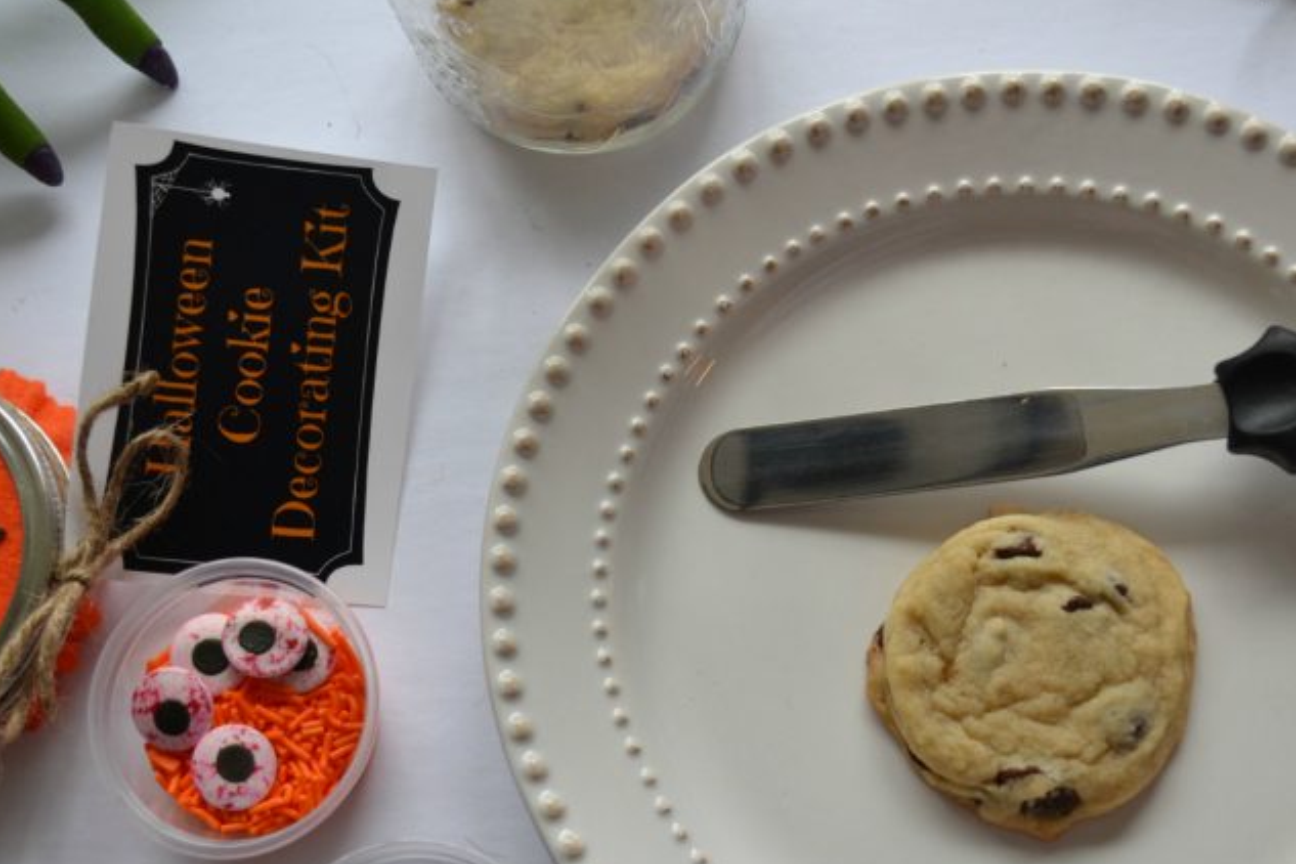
The width across the gift tag located at (263,344) works out to eight centimetres.
A gripper closing on the chocolate chip cookie located at (1037,668) needs an opening of about seven centimetres.
distance from the mason jar lid located at (21,596) to the gift tag located at (263,344) is roughly eight centimetres
The real-world distance between the chocolate chip cookie located at (1037,668) and the twine bow located at (76,570) is approximately twenty-two centimetres.
In camera coordinates, the twine bow located at (76,570) has a depth of forty-four centimetres.
The z-distance from the camera to the gift tag located at (263,344) is forty-six centimetres.
